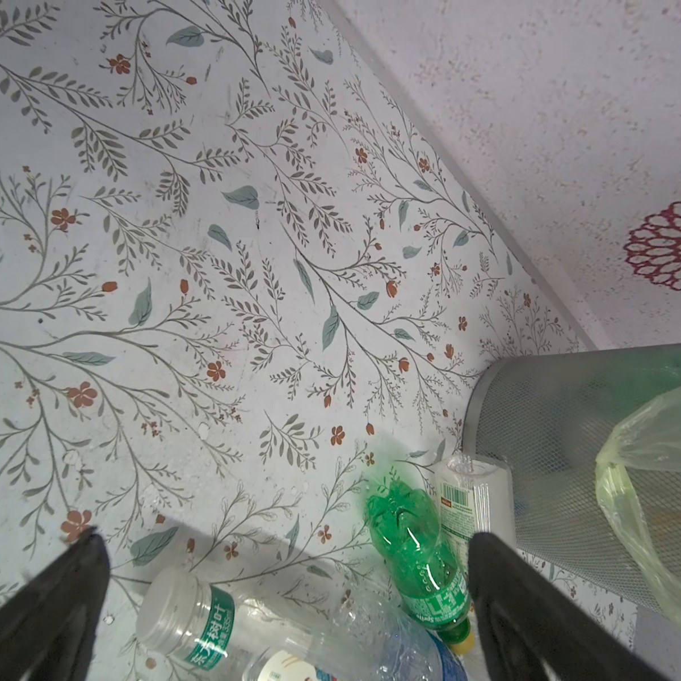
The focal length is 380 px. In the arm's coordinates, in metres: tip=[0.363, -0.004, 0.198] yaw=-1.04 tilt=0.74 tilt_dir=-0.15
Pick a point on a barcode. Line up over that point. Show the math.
Barcode: at (458, 497)
Spot straight below the gripper: (146, 439)
Offset right in the image ≈ 0.275 m
Offset up in the image ≈ -0.070 m
Image right, in the arm's axes = (cos(yaw), sin(yaw)) = (cos(-1.04), sin(-1.04)) = (0.506, -0.862)
Image up, in the arm's axes = (-sin(yaw), cos(yaw)) = (0.862, 0.506)
Move = offset right × image right + offset up × image up = 0.275 × (0.506, -0.862) + (-0.070) × (0.862, 0.506) = (0.079, -0.272) m
Goal = tip + move = (0.363, -0.004) + (0.079, -0.272) = (0.442, -0.276) m
Distance to move = √(0.079² + (-0.272)²) = 0.283 m
Lined up before the move (within 0.02 m)? 0.283 ≥ 0.02, so no
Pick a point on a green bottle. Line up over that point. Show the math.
Green bottle: at (402, 516)
Spot straight below the gripper: (146, 439)
Offset right in the image ≈ 0.196 m
Offset up in the image ≈ -0.071 m
Image right, in the arm's axes = (cos(yaw), sin(yaw)) = (cos(-1.04), sin(-1.04)) = (0.506, -0.862)
Image up, in the arm's axes = (-sin(yaw), cos(yaw)) = (0.862, 0.506)
Move = offset right × image right + offset up × image up = 0.196 × (0.506, -0.862) + (-0.071) × (0.862, 0.506) = (0.038, -0.205) m
Goal = tip + move = (0.363, -0.004) + (0.038, -0.205) = (0.401, -0.209) m
Distance to move = √(0.038² + (-0.205)²) = 0.208 m
Lined up before the move (within 0.02 m)? 0.208 ≥ 0.02, so no
